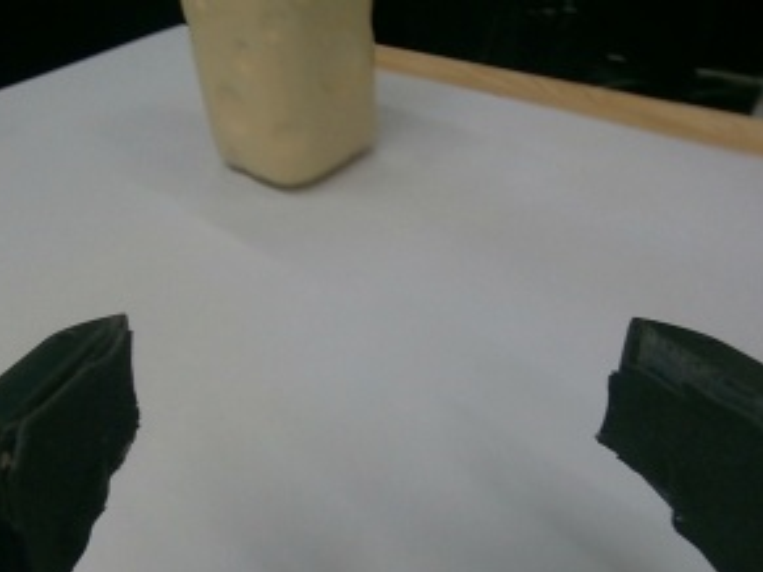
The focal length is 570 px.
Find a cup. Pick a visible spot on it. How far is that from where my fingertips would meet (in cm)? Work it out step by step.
Where the fingertips would meet: at (358, 347), depth: about 11.2 cm
Cup: at (289, 85), depth: about 29.4 cm
Ahead = object depth - fingertip depth = 29.4 - 11.2 = 18.2 cm
Right of the fingertips: about -2.1 cm
Down from the fingertips: about -12.5 cm
Distance = sqrt(ahead^2 + right^2 + down^2) = sqrt(18.2^2 + (-2.1)^2 + (-12.5)^2) = 22.2 cm
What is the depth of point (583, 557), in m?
0.166
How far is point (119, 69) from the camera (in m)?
0.547
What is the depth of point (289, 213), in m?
0.322
